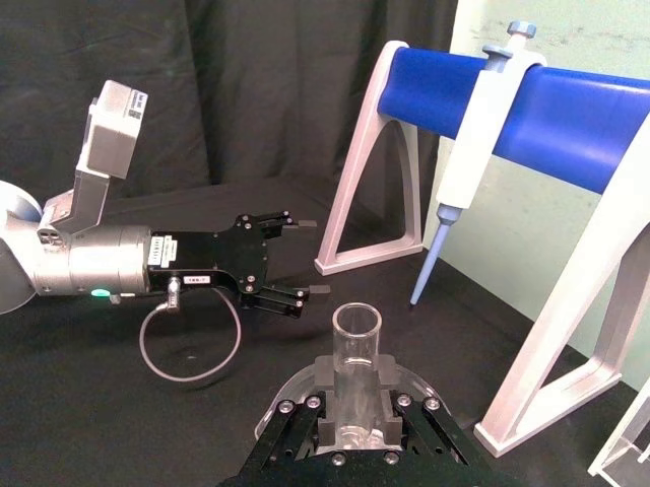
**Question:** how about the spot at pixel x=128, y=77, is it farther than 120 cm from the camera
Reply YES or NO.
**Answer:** NO

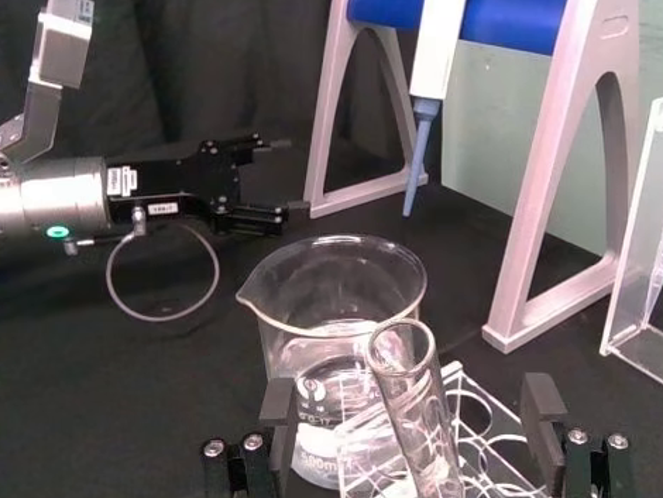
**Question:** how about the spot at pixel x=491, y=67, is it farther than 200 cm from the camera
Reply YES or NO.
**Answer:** NO

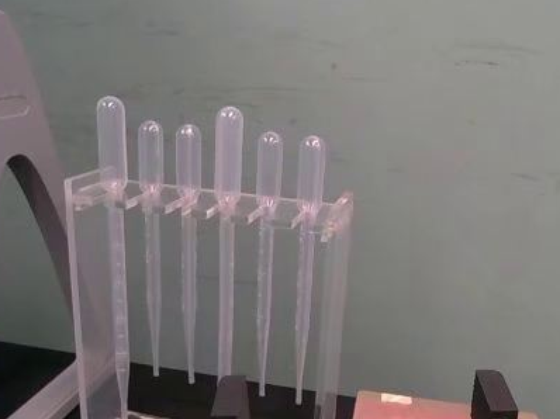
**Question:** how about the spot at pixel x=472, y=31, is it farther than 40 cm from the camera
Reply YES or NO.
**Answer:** YES

